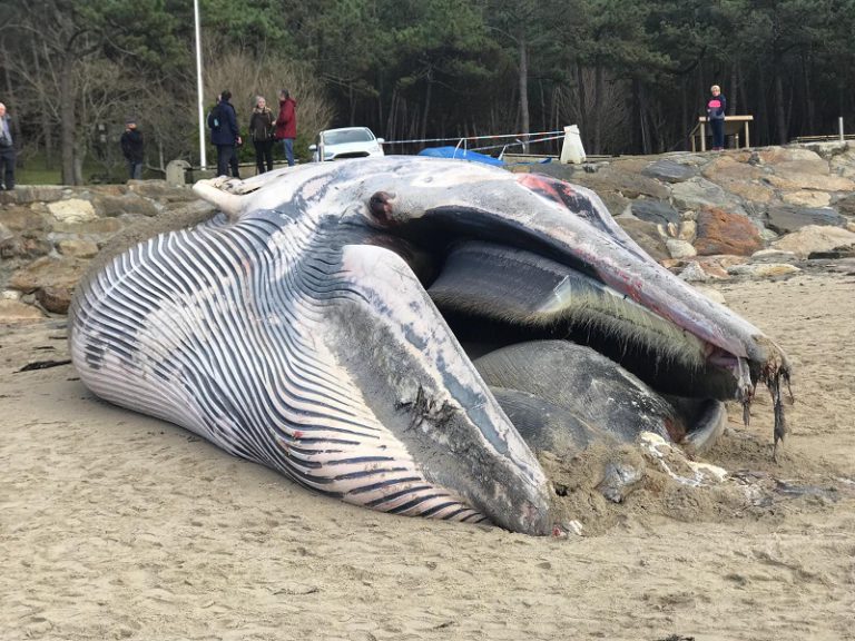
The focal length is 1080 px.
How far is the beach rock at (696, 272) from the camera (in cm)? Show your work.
Endpoints: (677, 274), (709, 274)
Physical size ≈ 34.6 cm
Apparent size = 709 - 677 = 32 px
Depth = focal length · physical size / apparent size = 1080 · 34.6 / 32 = 1167.8 cm
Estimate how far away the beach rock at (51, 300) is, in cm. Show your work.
Endpoints: (34, 294), (72, 294)
Physical size ≈ 37.9 cm
Apparent size = 72 - 34 = 38 px
Depth = focal length · physical size / apparent size = 1080 · 37.9 / 38 = 1077.2 cm
